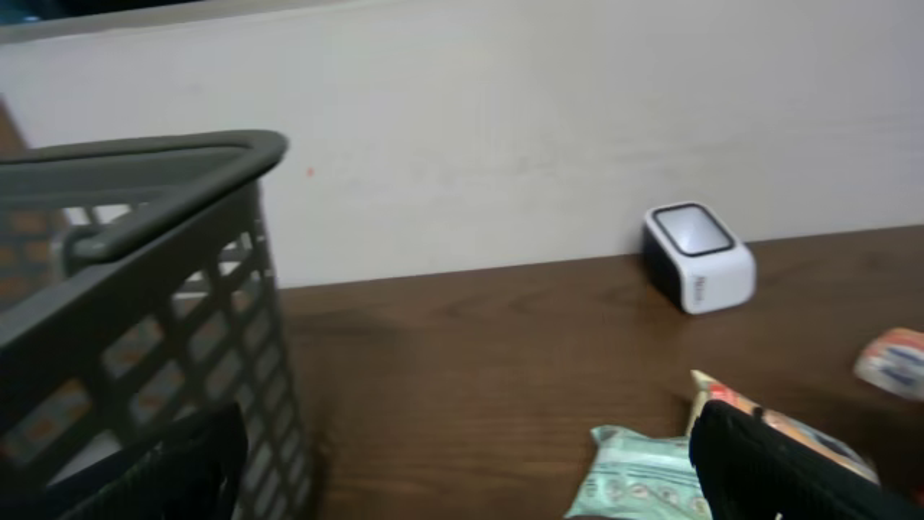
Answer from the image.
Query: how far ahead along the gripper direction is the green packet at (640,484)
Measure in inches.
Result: roughly 5.6 inches
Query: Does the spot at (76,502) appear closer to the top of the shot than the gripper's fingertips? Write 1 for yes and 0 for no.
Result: 0
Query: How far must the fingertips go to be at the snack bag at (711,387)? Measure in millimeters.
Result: roughly 307 millimeters
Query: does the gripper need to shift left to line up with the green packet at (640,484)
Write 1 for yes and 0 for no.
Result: 0
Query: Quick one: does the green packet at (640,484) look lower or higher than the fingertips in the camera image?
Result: lower
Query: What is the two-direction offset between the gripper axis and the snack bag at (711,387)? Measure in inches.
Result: right: 7.0 inches, down: 6.3 inches
